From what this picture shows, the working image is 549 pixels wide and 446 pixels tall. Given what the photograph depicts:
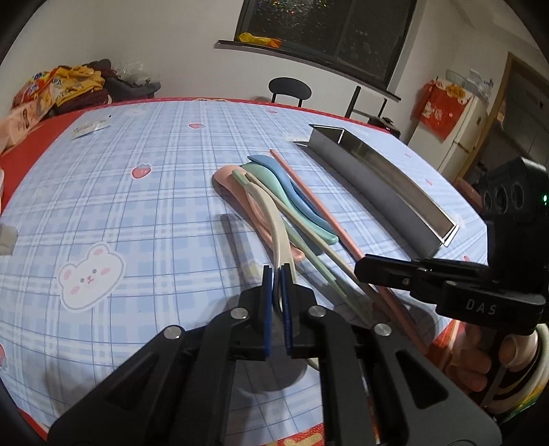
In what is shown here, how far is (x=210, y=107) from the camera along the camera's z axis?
413 mm

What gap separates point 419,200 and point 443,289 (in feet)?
0.808

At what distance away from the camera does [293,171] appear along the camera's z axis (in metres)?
0.272

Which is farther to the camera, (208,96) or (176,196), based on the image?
(208,96)

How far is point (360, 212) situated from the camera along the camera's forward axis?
0.824ft

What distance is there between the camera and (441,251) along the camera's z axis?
23.8 centimetres

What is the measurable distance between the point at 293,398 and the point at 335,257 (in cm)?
11.2

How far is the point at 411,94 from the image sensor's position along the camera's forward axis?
4.720ft

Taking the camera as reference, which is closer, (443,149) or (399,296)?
(399,296)

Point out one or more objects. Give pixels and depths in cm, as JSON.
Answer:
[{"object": "cream spoon", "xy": [276, 220], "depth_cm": 14.5}, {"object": "black chair", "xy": [290, 91], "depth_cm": 103.0}, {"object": "blue plaid cloth", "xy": [137, 206], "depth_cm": 17.3}]

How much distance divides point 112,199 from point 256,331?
7.72 inches

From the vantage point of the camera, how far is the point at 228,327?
0.071m

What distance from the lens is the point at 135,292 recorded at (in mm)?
118

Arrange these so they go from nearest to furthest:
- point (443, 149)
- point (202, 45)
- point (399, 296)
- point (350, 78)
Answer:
point (399, 296) → point (202, 45) → point (350, 78) → point (443, 149)

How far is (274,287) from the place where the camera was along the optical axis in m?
0.115

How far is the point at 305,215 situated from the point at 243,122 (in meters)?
0.265

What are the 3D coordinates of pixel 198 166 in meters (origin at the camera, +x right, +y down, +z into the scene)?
(-0.092, -0.066, 0.241)

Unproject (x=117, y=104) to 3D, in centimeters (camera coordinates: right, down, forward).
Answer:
(-40.1, -29.5, 36.6)
